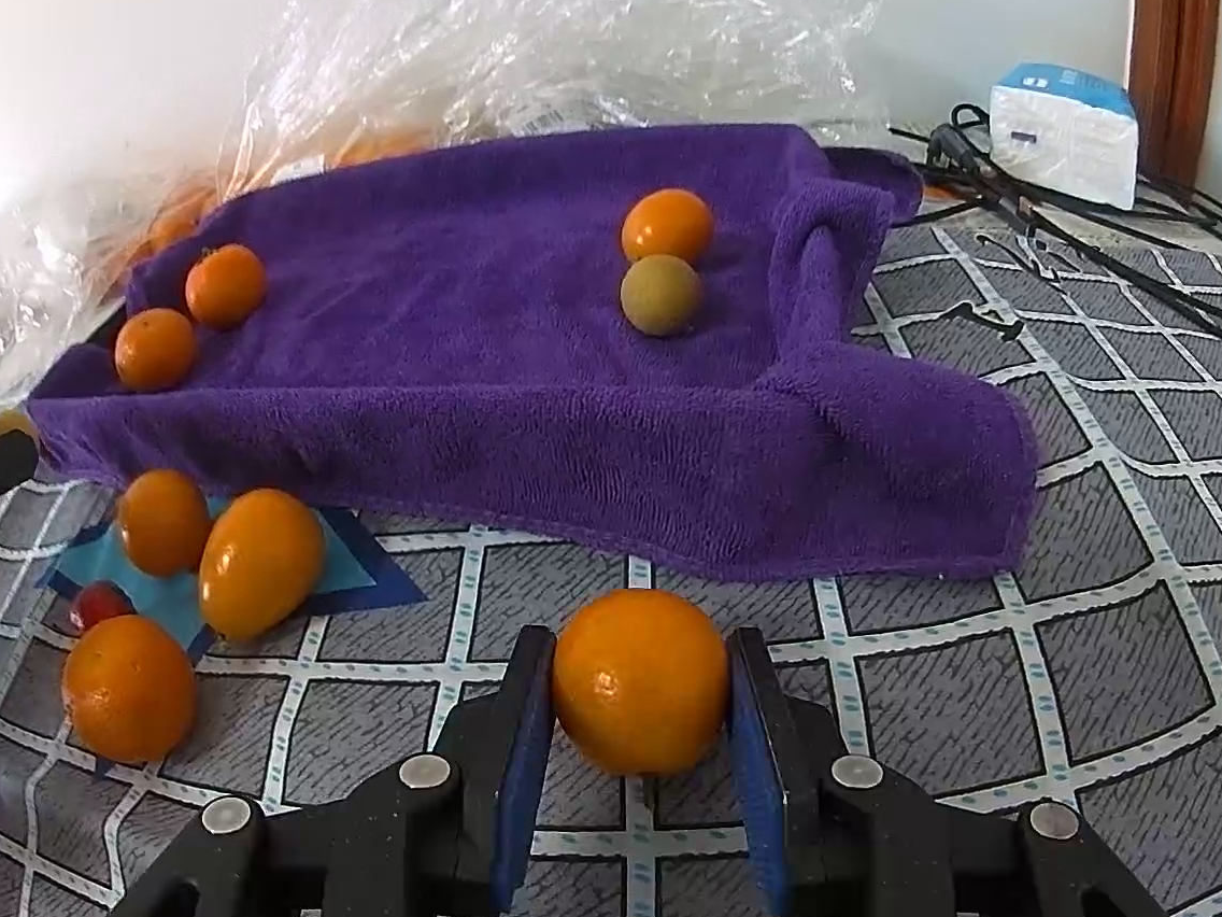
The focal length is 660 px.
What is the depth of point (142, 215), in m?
0.33
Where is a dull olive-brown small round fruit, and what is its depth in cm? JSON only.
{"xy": [661, 295], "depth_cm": 20.1}
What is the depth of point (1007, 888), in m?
0.06
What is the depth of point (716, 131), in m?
0.28
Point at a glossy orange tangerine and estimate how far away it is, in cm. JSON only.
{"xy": [641, 682], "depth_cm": 9.7}
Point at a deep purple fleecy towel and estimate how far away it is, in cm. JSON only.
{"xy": [521, 349], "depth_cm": 21.7}
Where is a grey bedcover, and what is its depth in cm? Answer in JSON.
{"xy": [1112, 693], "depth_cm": 10.9}
